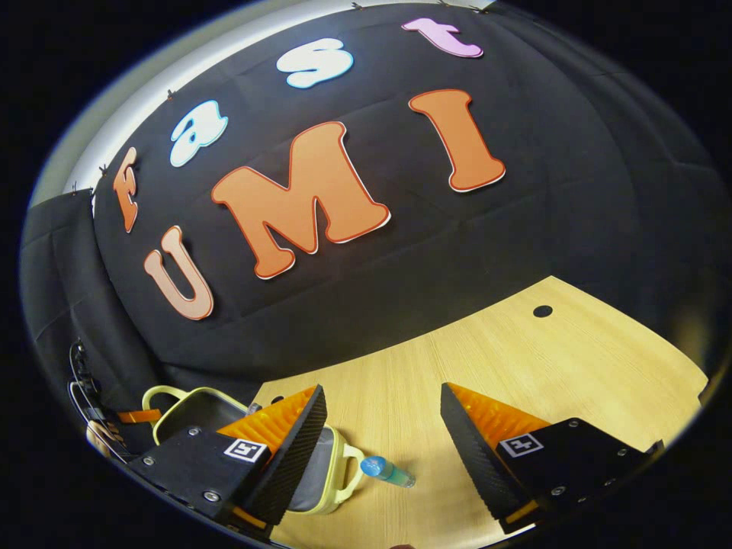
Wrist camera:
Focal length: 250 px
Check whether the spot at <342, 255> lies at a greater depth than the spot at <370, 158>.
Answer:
Yes.
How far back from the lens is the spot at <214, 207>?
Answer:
Around 494 mm.
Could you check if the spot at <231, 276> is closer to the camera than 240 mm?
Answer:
No.
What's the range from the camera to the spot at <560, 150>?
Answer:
It's 417 mm away.
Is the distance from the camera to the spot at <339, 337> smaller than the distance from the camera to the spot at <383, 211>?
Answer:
No.
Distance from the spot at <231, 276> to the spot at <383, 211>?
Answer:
approx 422 mm
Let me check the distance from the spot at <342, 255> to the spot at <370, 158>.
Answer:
251 mm
